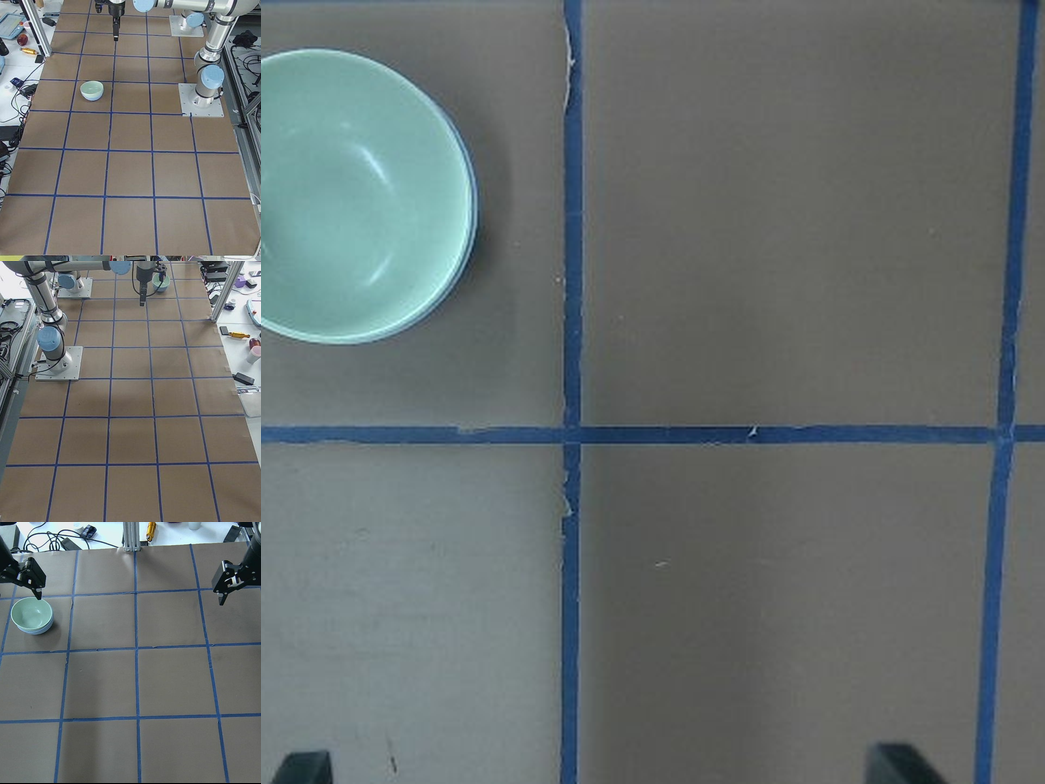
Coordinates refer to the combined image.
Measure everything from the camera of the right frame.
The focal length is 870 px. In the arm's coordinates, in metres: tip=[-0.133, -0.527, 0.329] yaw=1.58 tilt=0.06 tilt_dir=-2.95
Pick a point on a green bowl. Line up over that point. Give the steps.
Green bowl: pixel (323, 188)
Going straight down, the gripper lands at: (560, 524)
Offset right in the picture ≈ -0.121 m
Offset up in the picture ≈ 0.186 m
Picture right, in the arm's axes = (cos(yaw), sin(yaw)) = (cos(1.58), sin(1.58)) = (-0.009, 1.000)
Picture up, in the arm's axes = (-sin(yaw), cos(yaw)) = (-1.000, -0.009)
Move = offset right * picture right + offset up * picture up = -0.121 * (-0.009, 1.000) + 0.186 * (-1.000, -0.009) = (-0.185, -0.123) m
Target = tip + move = (-0.133, -0.527) + (-0.185, -0.123) = (-0.318, -0.650) m
Distance to move = sqrt((-0.185)^2 + (-0.123)^2) = 0.222 m
Lined up before the move (within 0.02 m)? 0.222 >= 0.02, so no
